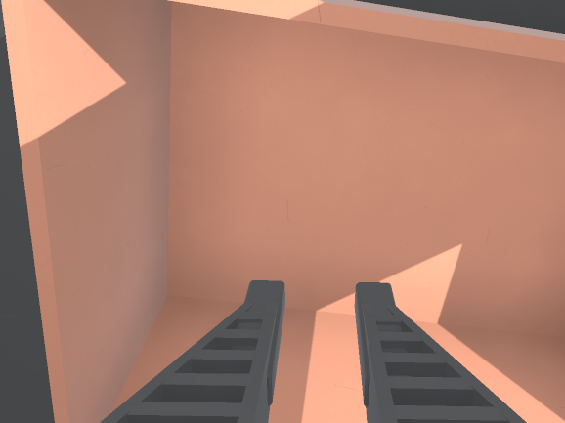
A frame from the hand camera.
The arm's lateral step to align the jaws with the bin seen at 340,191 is 0.8 cm to the right.
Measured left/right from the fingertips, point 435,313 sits 5.5 cm to the right.
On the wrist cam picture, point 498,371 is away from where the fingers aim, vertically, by 7.9 cm down.
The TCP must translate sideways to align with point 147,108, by 5.8 cm to the left.
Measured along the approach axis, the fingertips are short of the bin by 7.3 cm.
